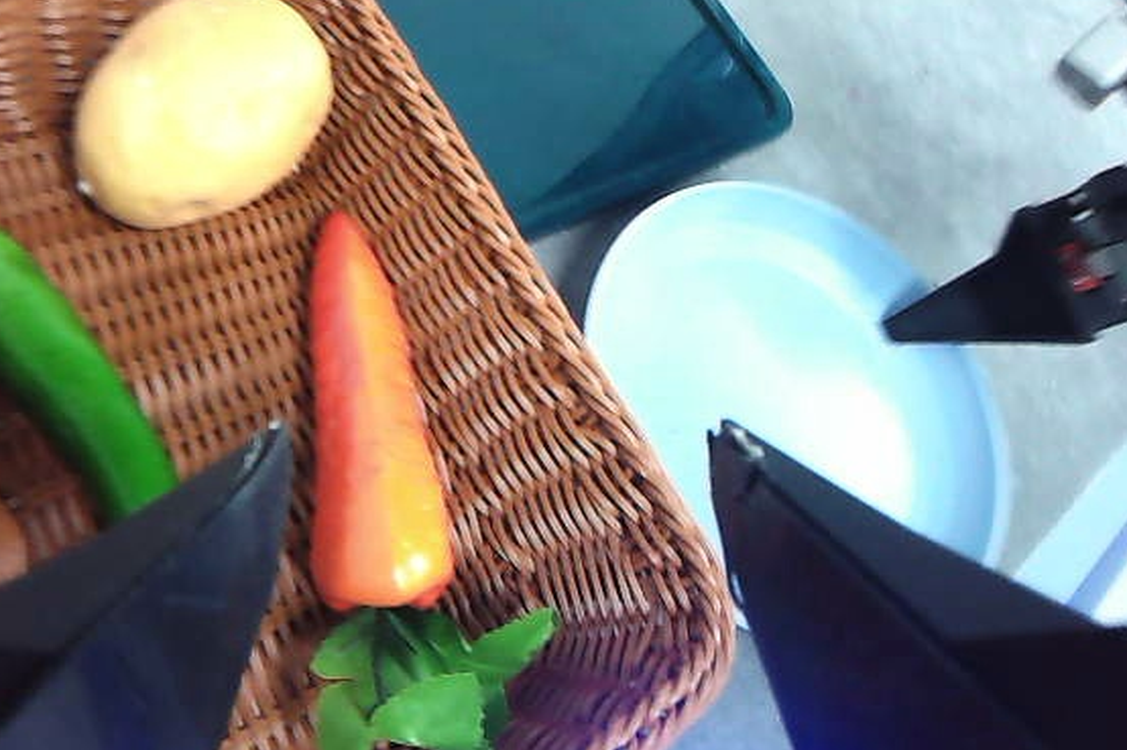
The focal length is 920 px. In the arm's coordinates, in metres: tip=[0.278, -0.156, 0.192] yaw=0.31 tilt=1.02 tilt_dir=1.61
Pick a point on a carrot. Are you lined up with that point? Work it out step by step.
Carrot: at (375, 421)
Where the gripper would land if lowered straight down: (256, 687)
Offset right in the picture ≈ 0.016 m
Offset up in the picture ≈ 0.067 m
Picture right, in the arm's axes = (cos(yaw), sin(yaw)) = (cos(0.31), sin(0.31)) = (0.952, 0.305)
Picture up, in the arm's axes = (-sin(yaw), cos(yaw)) = (-0.305, 0.952)
Move = offset right × picture right + offset up × picture up = 0.016 × (0.952, 0.305) + 0.067 × (-0.305, 0.952) = (-0.005, 0.069) m
New position = tip + move = (0.278, -0.156) + (-0.005, 0.069) = (0.273, -0.087) m
Distance to move = √((-0.005)² + 0.069²) = 0.069 m
Lined up (within 0.02 m)? 0.069 ≥ 0.02, so no
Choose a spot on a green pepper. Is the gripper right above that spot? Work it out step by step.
Green pepper: at (31, 354)
Where the gripper would land if lowered straight down: (256, 687)
Offset right in the picture ≈ -0.079 m
Offset up in the picture ≈ 0.071 m
Picture right, in the arm's axes = (cos(yaw), sin(yaw)) = (cos(0.31), sin(0.31)) = (0.952, 0.305)
Picture up, in the arm's axes = (-sin(yaw), cos(yaw)) = (-0.305, 0.952)
Move = offset right × picture right + offset up × picture up = -0.079 × (0.952, 0.305) + 0.071 × (-0.305, 0.952) = (-0.097, 0.043) m
New position = tip + move = (0.278, -0.156) + (-0.097, 0.043) = (0.181, -0.113) m
Distance to move = √((-0.097)² + 0.043²) = 0.106 m
Lined up (within 0.02 m)? 0.106 ≥ 0.02, so no
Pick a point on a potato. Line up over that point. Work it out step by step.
Potato: at (204, 102)
Where the gripper would land if lowered straight down: (256, 687)
Offset right in the picture ≈ -0.052 m
Offset up in the picture ≈ 0.147 m
Picture right, in the arm's axes = (cos(yaw), sin(yaw)) = (cos(0.31), sin(0.31)) = (0.952, 0.305)
Picture up, in the arm's axes = (-sin(yaw), cos(yaw)) = (-0.305, 0.952)
Move = offset right × picture right + offset up × picture up = -0.052 × (0.952, 0.305) + 0.147 × (-0.305, 0.952) = (-0.094, 0.124) m
New position = tip + move = (0.278, -0.156) + (-0.094, 0.124) = (0.184, -0.032) m
Distance to move = √((-0.094)² + 0.124²) = 0.156 m
Lined up before the move (within 0.02 m)? 0.156 ≥ 0.02, so no
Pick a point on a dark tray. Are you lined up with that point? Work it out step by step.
Dark tray: at (550, 51)
Where the gripper would land if lowered straight down: (256, 687)
Offset right in the picture ≈ 0.099 m
Offset up in the picture ≈ 0.299 m
Picture right, in the arm's axes = (cos(yaw), sin(yaw)) = (cos(0.31), sin(0.31)) = (0.952, 0.305)
Picture up, in the arm's axes = (-sin(yaw), cos(yaw)) = (-0.305, 0.952)
Move = offset right × picture right + offset up × picture up = 0.099 × (0.952, 0.305) + 0.299 × (-0.305, 0.952) = (0.003, 0.315) m
New position = tip + move = (0.278, -0.156) + (0.003, 0.315) = (0.281, 0.159) m
Distance to move = √(0.003² + 0.315²) = 0.315 m
Lined up (within 0.02 m)? 0.315 ≥ 0.02, so no
